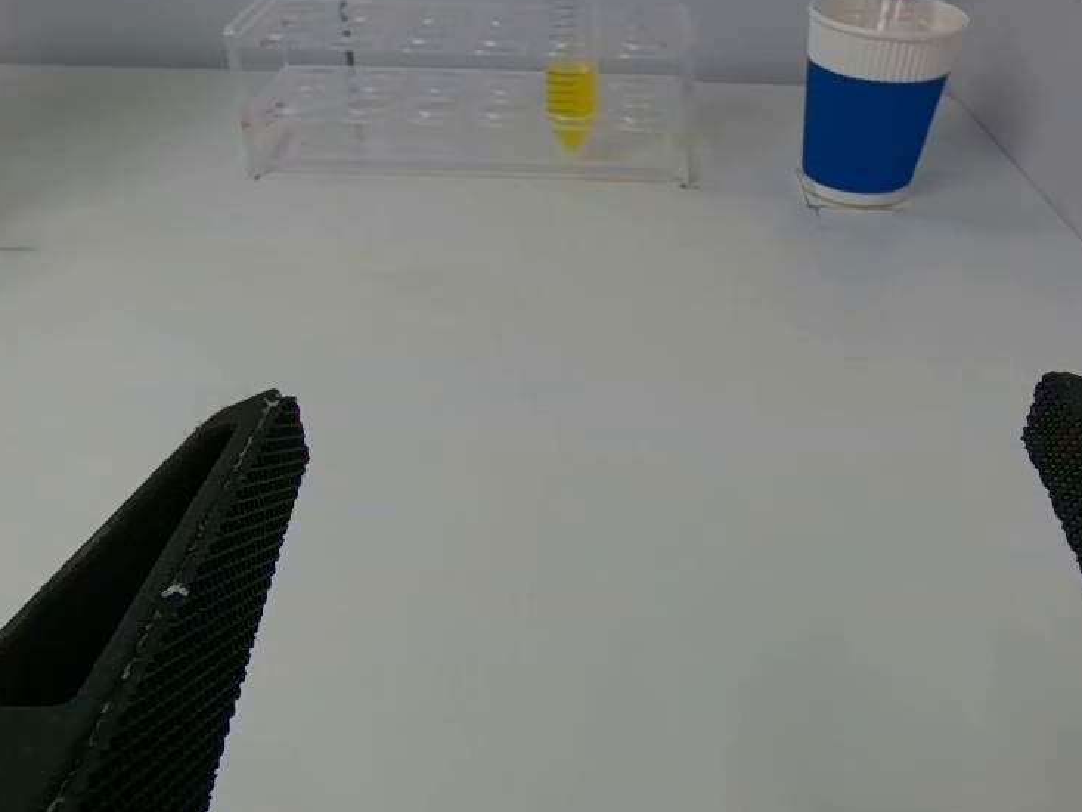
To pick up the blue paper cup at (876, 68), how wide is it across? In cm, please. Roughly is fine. 6
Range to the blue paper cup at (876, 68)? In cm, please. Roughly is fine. 45
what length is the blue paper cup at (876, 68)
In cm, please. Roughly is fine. 9
